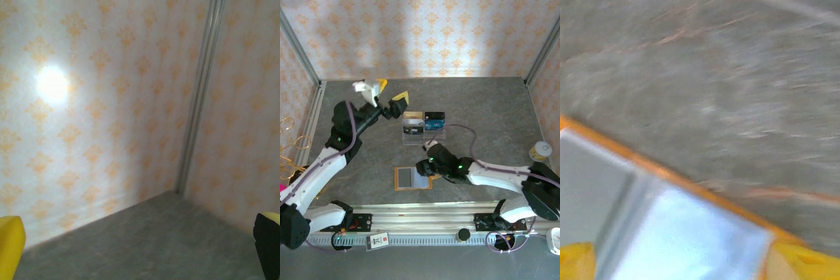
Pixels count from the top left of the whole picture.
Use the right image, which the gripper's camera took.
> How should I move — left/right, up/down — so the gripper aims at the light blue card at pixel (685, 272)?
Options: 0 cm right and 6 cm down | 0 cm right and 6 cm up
0 cm right and 6 cm down
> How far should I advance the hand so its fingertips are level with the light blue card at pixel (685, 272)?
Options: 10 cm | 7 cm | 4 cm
4 cm
